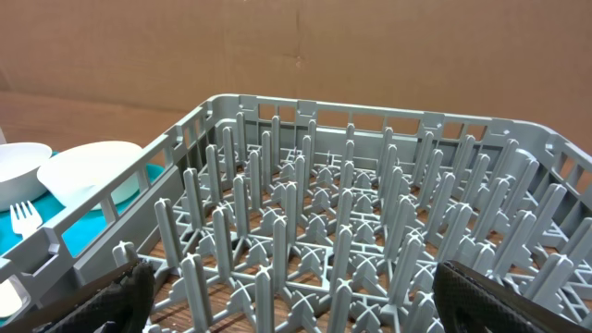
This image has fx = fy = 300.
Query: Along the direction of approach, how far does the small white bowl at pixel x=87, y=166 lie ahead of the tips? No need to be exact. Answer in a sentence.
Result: The forward offset of the small white bowl at pixel x=87, y=166 from the gripper's fingertips along the gripper's axis is 29 centimetres.
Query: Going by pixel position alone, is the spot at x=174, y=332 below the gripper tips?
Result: Yes.
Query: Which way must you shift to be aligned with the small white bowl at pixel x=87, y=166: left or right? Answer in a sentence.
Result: The small white bowl at pixel x=87, y=166 lies to the gripper's left.
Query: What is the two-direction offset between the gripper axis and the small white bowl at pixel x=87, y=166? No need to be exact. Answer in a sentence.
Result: Aligning the claw with the small white bowl at pixel x=87, y=166 in the end effector's frame takes 28 centimetres left and 10 centimetres down.
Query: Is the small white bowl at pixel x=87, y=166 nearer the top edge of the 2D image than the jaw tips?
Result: Yes.
